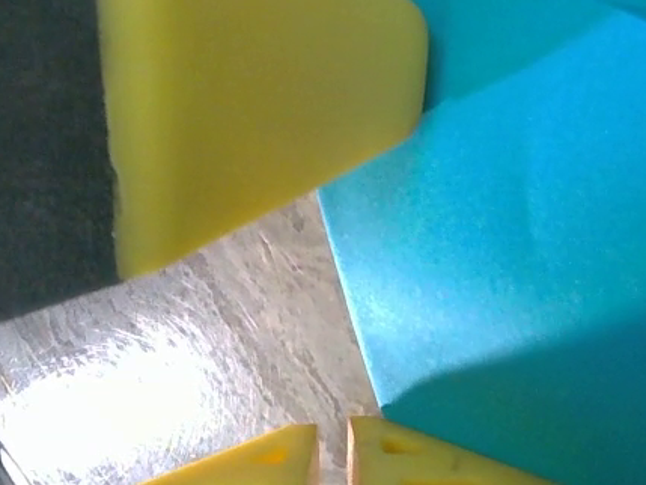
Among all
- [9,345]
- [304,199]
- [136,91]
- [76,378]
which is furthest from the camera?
[9,345]

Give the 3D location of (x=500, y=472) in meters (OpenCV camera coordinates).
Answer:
(0.022, 0.028, 0.073)

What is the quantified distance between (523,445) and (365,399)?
27mm

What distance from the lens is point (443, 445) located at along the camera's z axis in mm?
81

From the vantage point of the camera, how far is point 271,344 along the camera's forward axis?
105 mm

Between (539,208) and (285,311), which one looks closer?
(539,208)

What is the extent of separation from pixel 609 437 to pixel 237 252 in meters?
0.066

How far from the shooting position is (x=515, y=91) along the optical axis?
63mm

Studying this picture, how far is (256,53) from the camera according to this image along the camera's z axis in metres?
0.053

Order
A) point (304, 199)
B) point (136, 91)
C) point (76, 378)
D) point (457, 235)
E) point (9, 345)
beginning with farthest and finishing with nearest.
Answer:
point (9, 345)
point (76, 378)
point (304, 199)
point (457, 235)
point (136, 91)

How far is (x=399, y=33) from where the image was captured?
2.54 inches

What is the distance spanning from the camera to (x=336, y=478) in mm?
102

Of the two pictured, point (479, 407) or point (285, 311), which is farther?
point (285, 311)

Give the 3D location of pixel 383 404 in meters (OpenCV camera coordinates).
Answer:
(0.009, 0.024, 0.088)

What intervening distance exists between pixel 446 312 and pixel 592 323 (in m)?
0.018

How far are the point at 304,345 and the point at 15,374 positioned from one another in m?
0.144

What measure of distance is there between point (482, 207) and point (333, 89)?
23 mm

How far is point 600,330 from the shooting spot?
2.50 inches

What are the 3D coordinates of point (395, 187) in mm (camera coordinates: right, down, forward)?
(9, -7, 76)

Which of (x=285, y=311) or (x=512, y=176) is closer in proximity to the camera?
(x=512, y=176)

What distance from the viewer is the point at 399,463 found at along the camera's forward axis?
0.247ft

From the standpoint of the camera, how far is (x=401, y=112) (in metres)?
0.068
